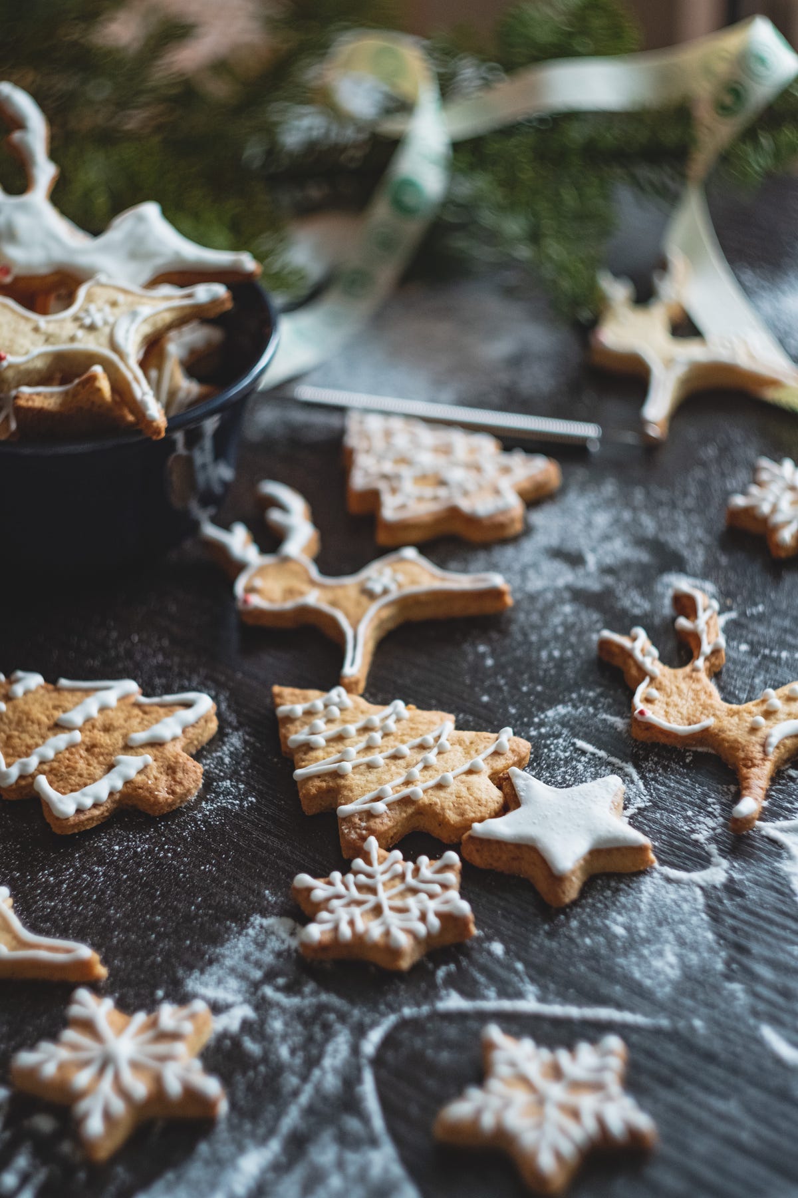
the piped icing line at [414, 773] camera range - 0.424 m
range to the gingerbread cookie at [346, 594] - 0.478 m
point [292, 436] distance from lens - 0.551 m
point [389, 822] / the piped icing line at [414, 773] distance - 0.015 m
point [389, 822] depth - 0.415 m
